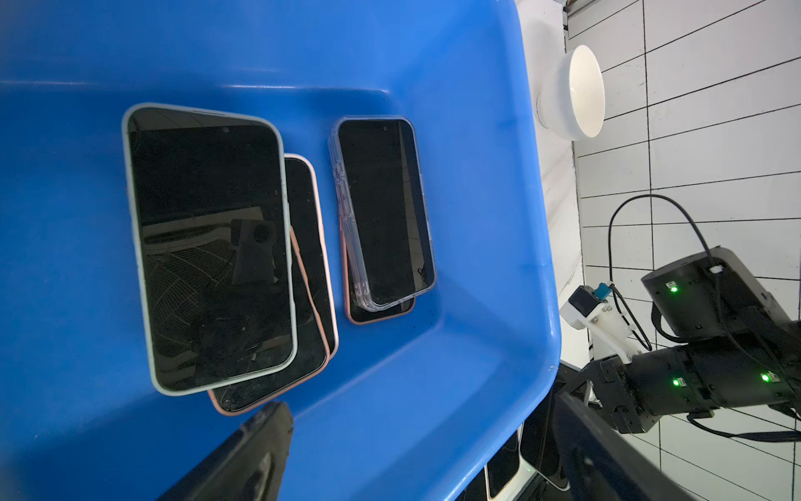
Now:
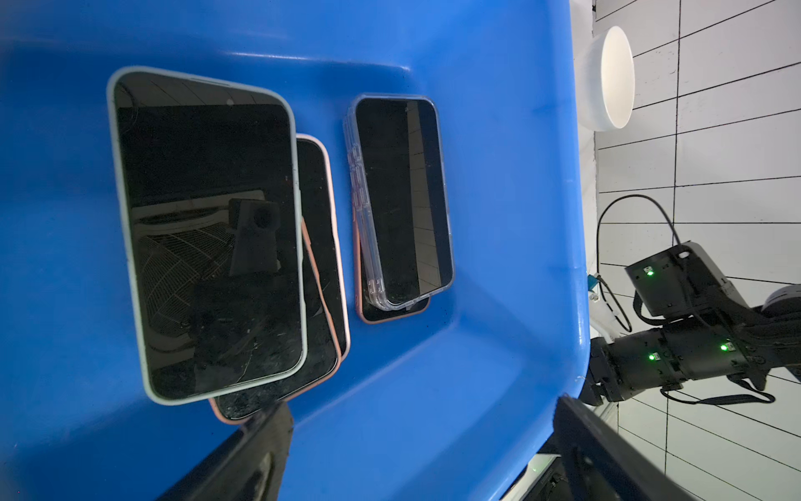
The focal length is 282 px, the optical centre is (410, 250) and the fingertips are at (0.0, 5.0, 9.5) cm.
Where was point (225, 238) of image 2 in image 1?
[227, 255]
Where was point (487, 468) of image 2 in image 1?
[465, 448]
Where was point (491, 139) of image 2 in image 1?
[462, 153]
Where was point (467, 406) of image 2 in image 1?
[449, 396]
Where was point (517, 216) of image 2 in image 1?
[489, 221]
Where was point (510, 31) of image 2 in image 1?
[471, 59]
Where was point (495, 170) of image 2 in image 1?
[468, 180]
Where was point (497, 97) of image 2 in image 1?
[464, 116]
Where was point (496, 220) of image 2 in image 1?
[472, 225]
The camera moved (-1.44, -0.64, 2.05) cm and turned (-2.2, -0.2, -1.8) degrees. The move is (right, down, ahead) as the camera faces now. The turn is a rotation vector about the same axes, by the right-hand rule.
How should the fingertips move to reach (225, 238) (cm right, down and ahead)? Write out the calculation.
Same point in image 1: (227, 255)
Lens distortion: small
Corrected for the turn = (227, 255) rotated by (2.2, 0.2, 1.8) degrees = (228, 238)
Parallax in x = 228 − 225 = 3 px, too small to triangulate
Depth ≈ 15.2 cm
Right of the camera = (x − centre x) × depth / focal length = (225 − 410) × 15.2 / 282 = -10.0 cm
Down from the camera = (y − centre y) × depth / focal length = (238 − 250) × 15.2 / 282 = -0.6 cm
From the fingertips = (right, down, depth) − fingertips = (-10.0, -0.6, 15.2) − (0.0, 5.0, 9.5) = (-10.0, -5.6, 5.7) cm
Between the fingers? no
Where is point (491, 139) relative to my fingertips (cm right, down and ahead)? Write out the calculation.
Same point in image 1: (462, 153)
Lens distortion: small
Corrected for the turn = (462, 153) rotated by (2.2, 0.2, 1.8) degrees = (467, 142)
Parallax in x = 467 − 491 = -24 px
Pixels from centre = 467 − 410 = 57 px
Depth = (focal length × move right − pixels from centre × move ahead) / parallax = (282 × (-1.44) − 57 × 2.05) / (-24) = (-406.08 − 116.85) / (-24) = -522.93 / (-24) = 21.8 cm
Right of the camera ≈ 6.3 cm
Down from the camera ≈ -8.1 cm
From the fingertips = (right, down, depth) − fingertips = (6.3, -8.1, 21.8) − (0.0, 5.0, 9.5) = (6.3, -13.1, 12.3) cm
Between the fingers? no
